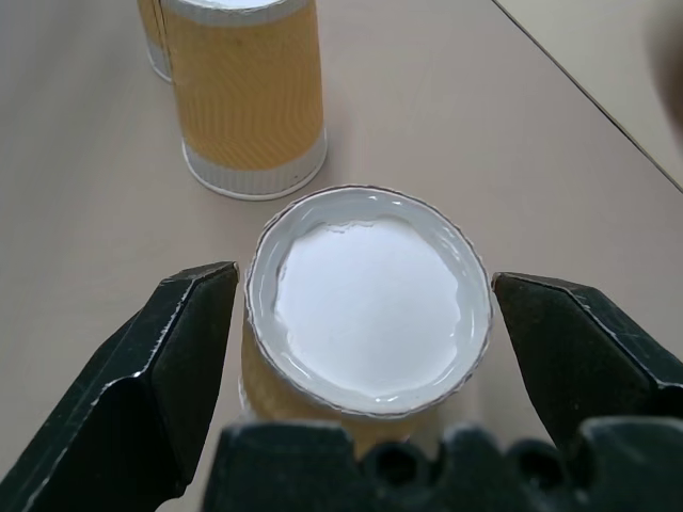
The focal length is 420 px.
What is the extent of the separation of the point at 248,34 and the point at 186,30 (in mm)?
19

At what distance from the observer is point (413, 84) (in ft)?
0.77

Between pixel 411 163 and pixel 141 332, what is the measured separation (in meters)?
0.17

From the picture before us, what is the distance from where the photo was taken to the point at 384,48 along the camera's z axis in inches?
9.79

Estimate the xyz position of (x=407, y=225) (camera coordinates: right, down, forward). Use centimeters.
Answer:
(1.8, -0.7, 10.4)

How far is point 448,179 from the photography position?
20.1cm

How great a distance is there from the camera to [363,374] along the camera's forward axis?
0.09m

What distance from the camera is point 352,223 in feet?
0.34

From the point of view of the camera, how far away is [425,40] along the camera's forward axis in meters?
0.26

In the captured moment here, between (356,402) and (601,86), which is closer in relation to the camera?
(356,402)

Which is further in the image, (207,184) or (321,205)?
(207,184)

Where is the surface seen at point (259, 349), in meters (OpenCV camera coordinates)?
(-0.016, 0.019, 0.088)

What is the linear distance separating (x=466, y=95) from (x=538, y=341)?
0.613 feet

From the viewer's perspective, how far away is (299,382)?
0.08 meters

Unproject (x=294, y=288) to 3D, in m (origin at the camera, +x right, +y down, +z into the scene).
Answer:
(-0.010, 0.008, 0.097)

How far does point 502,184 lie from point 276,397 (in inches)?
6.31

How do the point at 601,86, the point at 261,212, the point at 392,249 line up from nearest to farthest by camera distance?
the point at 392,249 → the point at 261,212 → the point at 601,86

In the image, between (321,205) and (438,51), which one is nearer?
(321,205)

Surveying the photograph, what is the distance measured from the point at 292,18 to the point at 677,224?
19.8 centimetres

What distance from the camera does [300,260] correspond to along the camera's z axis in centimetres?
10.0

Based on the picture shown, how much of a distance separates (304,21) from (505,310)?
0.376 ft

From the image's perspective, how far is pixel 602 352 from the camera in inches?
2.60

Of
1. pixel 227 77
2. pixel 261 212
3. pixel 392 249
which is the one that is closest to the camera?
pixel 392 249
